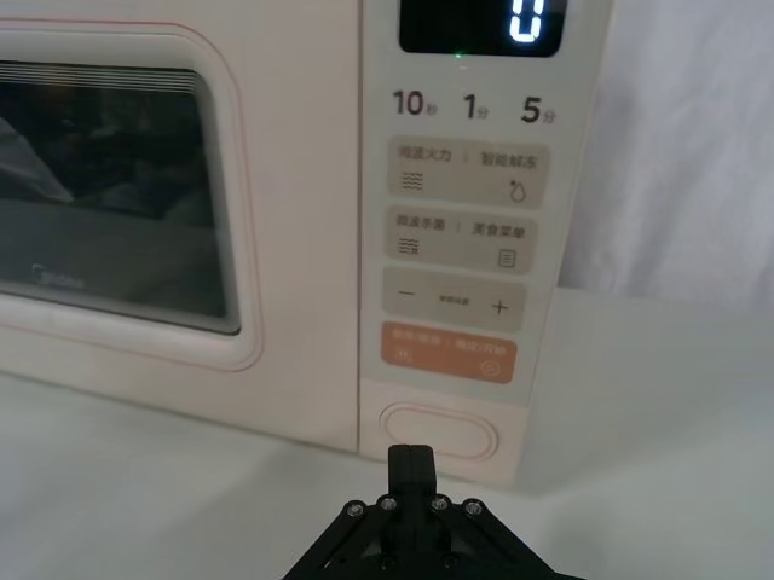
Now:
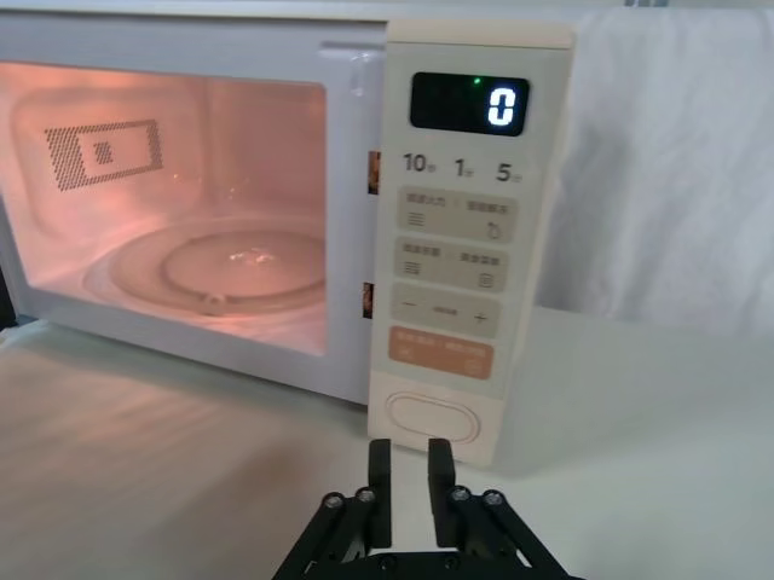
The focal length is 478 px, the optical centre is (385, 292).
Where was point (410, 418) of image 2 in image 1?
[412, 433]
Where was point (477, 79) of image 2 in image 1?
out of view
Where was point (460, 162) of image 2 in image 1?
[470, 99]
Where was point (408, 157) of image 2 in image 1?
[399, 96]
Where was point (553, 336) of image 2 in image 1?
[561, 319]
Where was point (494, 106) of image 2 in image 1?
[515, 15]
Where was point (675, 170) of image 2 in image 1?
[685, 129]
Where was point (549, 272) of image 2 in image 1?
hidden
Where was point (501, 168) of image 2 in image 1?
[527, 104]
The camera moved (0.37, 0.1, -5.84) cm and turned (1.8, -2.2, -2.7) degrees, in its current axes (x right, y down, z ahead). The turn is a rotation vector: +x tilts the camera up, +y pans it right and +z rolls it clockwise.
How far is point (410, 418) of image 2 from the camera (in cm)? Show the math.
In image 1: (412, 433)
Lens distortion: small
Corrected for the turn = (412, 433) rotated by (-1.8, 2.2, 2.7) degrees = (424, 451)
Parallax in y = 451 - 418 = 33 px
Pixels from centre = 451 - 292 = 159 px
Depth = (focal length * move down - pixels from centre * move ahead) / parallax = (478 * 0.1 - 159 * (-5.84)) / 33 = (47.8 - (-928.56)) / 33 = 976.36 / 33 = 29.6 cm
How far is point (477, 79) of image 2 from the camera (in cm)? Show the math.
In image 1: out of view, so can't triangulate
Estimated depth: about 20.6 cm
